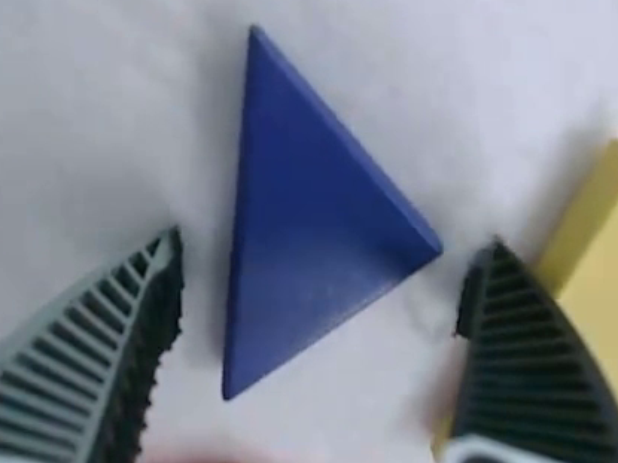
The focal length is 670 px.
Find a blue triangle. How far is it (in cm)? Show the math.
Pixel: (316, 215)
Edges: (236, 213), (432, 228)
Size in the image = √((432 − 236)² + (228 − 213)²) = 197 px
Actual size ≈ 3.4 cm
Distance from the camera = focal length × actual size / size in the image = 670 × 3.4 / 197 = 11.6 cm
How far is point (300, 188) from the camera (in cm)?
11.0
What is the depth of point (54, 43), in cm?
10.8
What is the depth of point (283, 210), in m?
0.111
